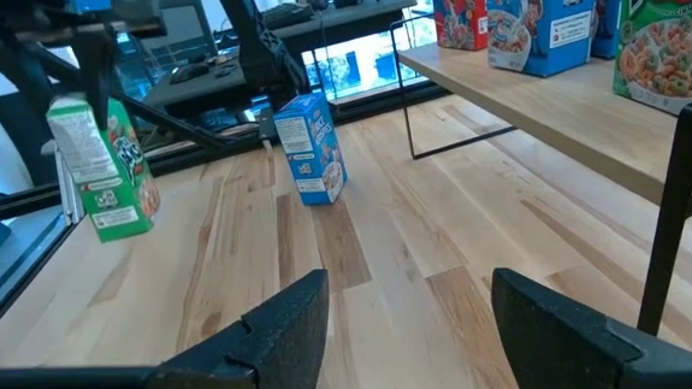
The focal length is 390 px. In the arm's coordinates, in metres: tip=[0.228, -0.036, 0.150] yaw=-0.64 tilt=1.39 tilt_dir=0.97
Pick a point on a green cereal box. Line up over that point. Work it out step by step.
Green cereal box: at (101, 154)
Where the gripper would land: below the image
Offset right in the image ≈ -0.257 m
Offset up in the image ≈ 0.230 m
Image right, in the arm's axes = (cos(yaw), sin(yaw)) = (cos(-0.64), sin(-0.64)) = (0.802, -0.597)
Image up, in the arm's axes = (-sin(yaw), cos(yaw)) = (0.597, 0.802)
Move = offset right * image right + offset up * image up = -0.257 * (0.802, -0.597) + 0.230 * (0.597, 0.802) = (-0.069, 0.338) m
New position = tip + move = (0.228, -0.036) + (-0.069, 0.338) = (0.159, 0.302) m
Length of the move = sqrt((-0.069)^2 + 0.338^2) = 0.345 m
Lined up already (within 0.02 m)? 0.345 >= 0.02, so no
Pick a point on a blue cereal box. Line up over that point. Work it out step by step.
Blue cereal box: at (302, 118)
Where the gripper would land: below the image
Offset right in the image ≈ -0.107 m
Offset up in the image ≈ 0.350 m
Image right, in the arm's axes = (cos(yaw), sin(yaw)) = (cos(-0.64), sin(-0.64)) = (0.802, -0.597)
Image up, in the arm's axes = (-sin(yaw), cos(yaw)) = (0.597, 0.802)
Move = offset right * image right + offset up * image up = -0.107 * (0.802, -0.597) + 0.350 * (0.597, 0.802) = (0.123, 0.345) m
New position = tip + move = (0.228, -0.036) + (0.123, 0.345) = (0.351, 0.309) m
Length of the move = sqrt(0.123^2 + 0.345^2) = 0.366 m
Lined up already (within 0.02 m)? 0.366 >= 0.02, so no
